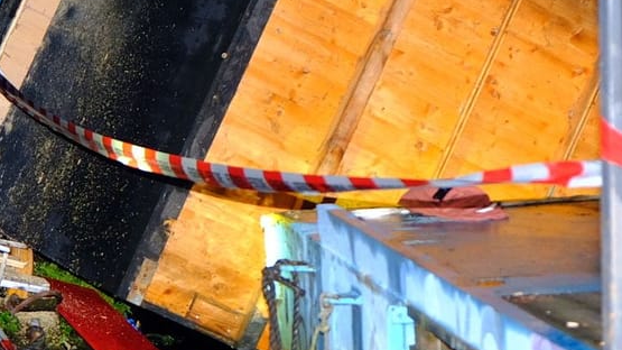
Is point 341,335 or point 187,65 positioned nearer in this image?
point 341,335

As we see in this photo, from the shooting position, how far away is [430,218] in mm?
5435

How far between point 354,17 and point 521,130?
1046 millimetres

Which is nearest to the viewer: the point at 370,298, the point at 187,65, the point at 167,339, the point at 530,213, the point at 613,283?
the point at 613,283

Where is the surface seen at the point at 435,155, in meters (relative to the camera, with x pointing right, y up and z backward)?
(0.62, 0.10, -6.99)

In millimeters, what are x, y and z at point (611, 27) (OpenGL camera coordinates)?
(607, 300, -2870)

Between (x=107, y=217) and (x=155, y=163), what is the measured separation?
0.95 meters

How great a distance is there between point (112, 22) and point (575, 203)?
2835mm

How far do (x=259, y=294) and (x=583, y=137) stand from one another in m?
1.84

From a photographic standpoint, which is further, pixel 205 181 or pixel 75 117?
pixel 75 117

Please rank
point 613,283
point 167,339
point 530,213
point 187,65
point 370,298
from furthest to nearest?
1. point 167,339
2. point 187,65
3. point 530,213
4. point 370,298
5. point 613,283

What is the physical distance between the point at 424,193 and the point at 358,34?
1.27 meters

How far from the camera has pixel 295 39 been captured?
22.1ft

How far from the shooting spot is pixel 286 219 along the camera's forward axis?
6.44 meters

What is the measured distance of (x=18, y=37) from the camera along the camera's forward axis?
8.00m

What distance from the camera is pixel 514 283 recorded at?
4.26 meters

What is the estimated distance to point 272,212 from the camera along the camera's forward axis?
22.2 feet

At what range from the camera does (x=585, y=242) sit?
197 inches

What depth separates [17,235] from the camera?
7.88 meters

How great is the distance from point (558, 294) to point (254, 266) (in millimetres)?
2896

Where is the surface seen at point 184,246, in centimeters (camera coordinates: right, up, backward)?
(-63, -36, -684)

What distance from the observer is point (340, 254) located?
520 cm
